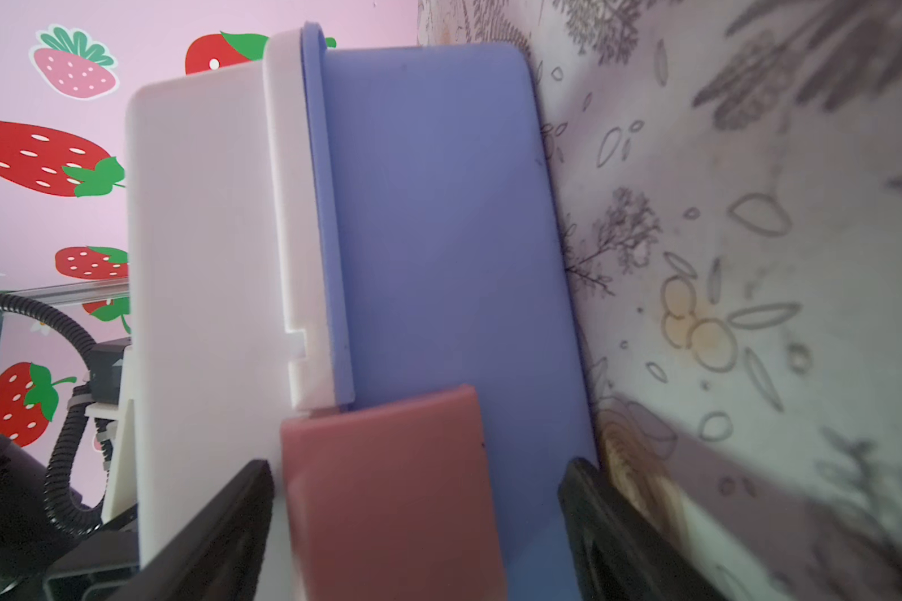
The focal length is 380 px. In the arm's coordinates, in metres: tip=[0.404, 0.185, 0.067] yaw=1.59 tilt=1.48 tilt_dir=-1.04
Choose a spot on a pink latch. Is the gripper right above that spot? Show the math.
Pink latch: at (387, 499)
Going straight down, the gripper lands at: (448, 478)
Offset right in the image ≈ 0.003 m
Offset up in the image ≈ 0.004 m
Image right, in the arm's axes = (cos(yaw), sin(yaw)) = (cos(1.59), sin(1.59)) = (-0.019, 1.000)
Image up, in the arm's axes = (-sin(yaw), cos(yaw)) = (-1.000, -0.019)
Move = offset right · image right + offset up · image up = 0.003 · (-0.019, 1.000) + 0.004 · (-1.000, -0.019) = (-0.004, 0.003) m
Goal = tip + move = (0.404, 0.185) + (-0.004, 0.003) = (0.400, 0.188) m
Distance to move = √((-0.004)² + 0.003²) = 0.005 m
Lined up (within 0.02 m)? 0.005 < 0.02, so yes
